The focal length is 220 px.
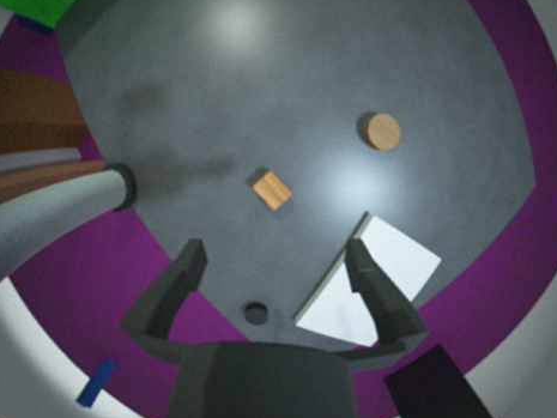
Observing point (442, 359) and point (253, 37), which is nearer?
point (253, 37)

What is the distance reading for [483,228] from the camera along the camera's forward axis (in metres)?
0.381

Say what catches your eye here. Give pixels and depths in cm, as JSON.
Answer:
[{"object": "block", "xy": [272, 189], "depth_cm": 32.2}, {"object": "cap", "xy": [256, 313], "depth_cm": 39.2}, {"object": "cylinder", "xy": [381, 132], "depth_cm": 30.6}, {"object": "box", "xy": [347, 308], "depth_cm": 39.2}]

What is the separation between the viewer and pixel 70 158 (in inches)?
41.92

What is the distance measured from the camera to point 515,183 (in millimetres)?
353

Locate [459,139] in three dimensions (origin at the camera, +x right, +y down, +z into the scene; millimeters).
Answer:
(362, -137, 330)

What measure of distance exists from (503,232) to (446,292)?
0.884m

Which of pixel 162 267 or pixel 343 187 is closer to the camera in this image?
pixel 343 187

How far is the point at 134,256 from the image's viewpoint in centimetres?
138.4

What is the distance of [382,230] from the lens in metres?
0.351

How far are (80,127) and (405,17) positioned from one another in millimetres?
1778

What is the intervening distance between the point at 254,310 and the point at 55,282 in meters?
2.708

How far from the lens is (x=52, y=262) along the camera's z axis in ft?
4.681

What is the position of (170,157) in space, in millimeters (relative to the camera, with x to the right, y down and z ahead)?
(-180, -85, 338)

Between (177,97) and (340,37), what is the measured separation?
290 mm

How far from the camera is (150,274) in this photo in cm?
142.0

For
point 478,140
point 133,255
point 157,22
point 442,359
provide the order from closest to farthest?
1. point 157,22
2. point 478,140
3. point 133,255
4. point 442,359

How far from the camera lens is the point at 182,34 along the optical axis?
28.1 cm
